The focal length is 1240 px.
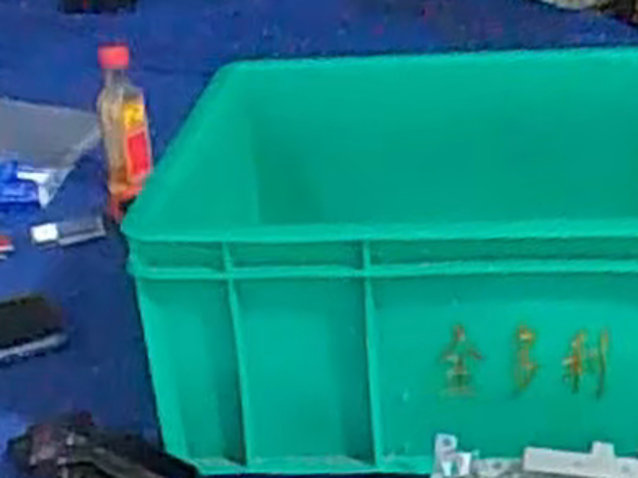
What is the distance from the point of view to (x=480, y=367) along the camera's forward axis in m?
0.617

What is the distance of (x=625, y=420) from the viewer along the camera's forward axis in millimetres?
620

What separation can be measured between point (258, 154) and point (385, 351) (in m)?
0.233

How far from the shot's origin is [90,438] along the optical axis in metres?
0.664

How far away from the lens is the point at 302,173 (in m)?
0.815

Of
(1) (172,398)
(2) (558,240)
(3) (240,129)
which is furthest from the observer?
(3) (240,129)

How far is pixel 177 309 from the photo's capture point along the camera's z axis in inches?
24.13

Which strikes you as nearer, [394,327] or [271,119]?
[394,327]

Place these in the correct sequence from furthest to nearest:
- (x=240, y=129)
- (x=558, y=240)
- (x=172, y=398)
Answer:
(x=240, y=129)
(x=172, y=398)
(x=558, y=240)

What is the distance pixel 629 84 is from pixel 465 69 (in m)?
0.107

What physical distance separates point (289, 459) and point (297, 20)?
114.4 cm

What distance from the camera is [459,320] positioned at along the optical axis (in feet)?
1.987

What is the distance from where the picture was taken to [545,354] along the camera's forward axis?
1.998 feet

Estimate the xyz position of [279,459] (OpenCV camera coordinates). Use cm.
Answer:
(-2.1, 11.6, 64.7)

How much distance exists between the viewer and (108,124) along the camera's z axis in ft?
3.355

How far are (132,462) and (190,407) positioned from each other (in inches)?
1.76

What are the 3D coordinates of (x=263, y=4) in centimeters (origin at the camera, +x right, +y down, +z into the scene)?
(-7.6, -32.3, 172.2)

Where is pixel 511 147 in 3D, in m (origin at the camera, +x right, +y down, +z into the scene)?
(0.129, -0.061, 0.829)

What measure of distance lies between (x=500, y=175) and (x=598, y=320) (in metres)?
0.250

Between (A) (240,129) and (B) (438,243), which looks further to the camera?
(A) (240,129)

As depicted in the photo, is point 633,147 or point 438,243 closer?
point 438,243

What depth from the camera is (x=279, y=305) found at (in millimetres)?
609

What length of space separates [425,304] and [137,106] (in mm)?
480
